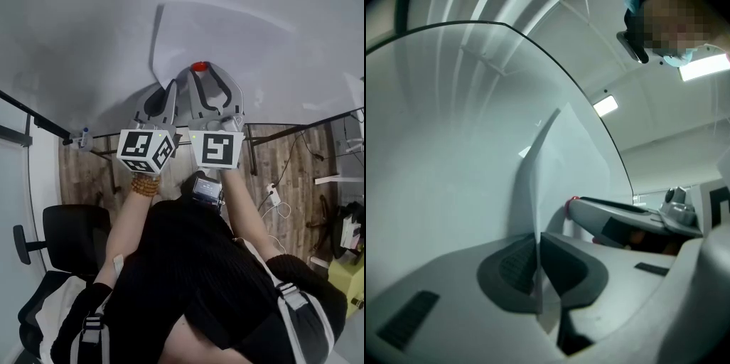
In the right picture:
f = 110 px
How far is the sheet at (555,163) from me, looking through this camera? 14.1 centimeters
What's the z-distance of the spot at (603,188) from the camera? 23.5 centimeters
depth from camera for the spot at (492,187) 8.4 centimeters
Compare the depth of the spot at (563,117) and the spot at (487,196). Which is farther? the spot at (563,117)
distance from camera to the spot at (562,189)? 14.3 centimeters
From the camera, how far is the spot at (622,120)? 147.6 centimeters
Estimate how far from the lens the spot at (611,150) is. 37.8 centimeters
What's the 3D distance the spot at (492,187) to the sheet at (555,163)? 8.7 centimeters
